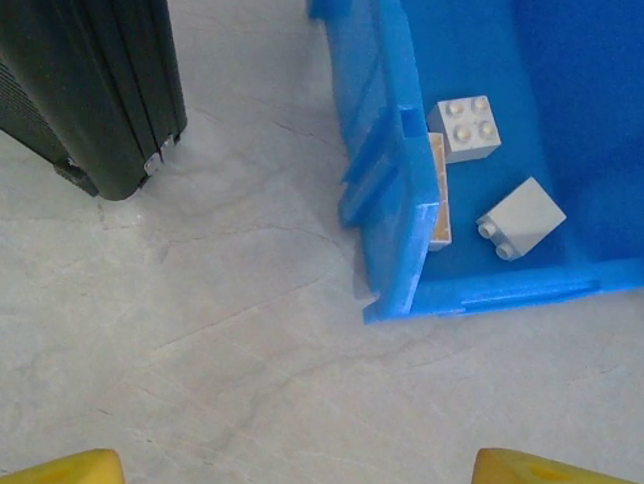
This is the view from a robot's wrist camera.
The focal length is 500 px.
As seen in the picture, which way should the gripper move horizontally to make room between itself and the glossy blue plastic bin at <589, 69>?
left
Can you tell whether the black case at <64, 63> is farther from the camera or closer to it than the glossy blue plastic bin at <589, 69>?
closer
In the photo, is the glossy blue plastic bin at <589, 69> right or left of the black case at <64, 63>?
right
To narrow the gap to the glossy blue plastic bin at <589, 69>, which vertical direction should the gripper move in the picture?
up
